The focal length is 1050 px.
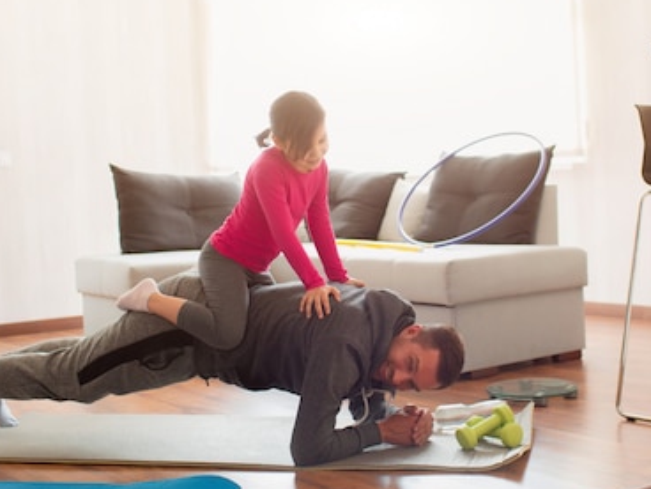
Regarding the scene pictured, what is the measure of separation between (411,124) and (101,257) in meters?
2.47

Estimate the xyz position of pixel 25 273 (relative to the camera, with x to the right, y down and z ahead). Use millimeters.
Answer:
(-1863, 181, 6648)

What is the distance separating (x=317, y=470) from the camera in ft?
9.86

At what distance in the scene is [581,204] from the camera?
6.03m

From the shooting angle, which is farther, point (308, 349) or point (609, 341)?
point (609, 341)

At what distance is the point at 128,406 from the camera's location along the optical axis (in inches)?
161

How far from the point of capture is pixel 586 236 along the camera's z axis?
6041 mm

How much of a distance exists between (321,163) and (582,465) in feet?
3.87

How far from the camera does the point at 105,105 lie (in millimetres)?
6980

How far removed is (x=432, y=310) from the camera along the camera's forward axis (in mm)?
4320

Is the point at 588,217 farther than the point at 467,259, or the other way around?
the point at 588,217

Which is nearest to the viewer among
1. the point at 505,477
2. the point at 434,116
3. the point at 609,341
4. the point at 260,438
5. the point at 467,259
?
the point at 505,477

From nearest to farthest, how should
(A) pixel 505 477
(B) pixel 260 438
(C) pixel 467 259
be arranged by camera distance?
(A) pixel 505 477 < (B) pixel 260 438 < (C) pixel 467 259

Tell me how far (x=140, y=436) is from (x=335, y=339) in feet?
3.23

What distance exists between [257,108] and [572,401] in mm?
4350

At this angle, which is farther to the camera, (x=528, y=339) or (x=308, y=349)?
(x=528, y=339)

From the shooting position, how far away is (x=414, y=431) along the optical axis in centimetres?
308

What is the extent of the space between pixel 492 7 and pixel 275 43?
1.92 m

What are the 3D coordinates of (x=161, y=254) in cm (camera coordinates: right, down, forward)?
(-83, 5, 536)

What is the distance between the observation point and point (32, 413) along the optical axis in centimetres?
399

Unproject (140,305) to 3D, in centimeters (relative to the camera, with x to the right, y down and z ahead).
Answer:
(-54, 18, 313)

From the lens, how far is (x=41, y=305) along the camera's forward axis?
22.0 ft

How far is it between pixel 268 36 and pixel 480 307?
3918 mm
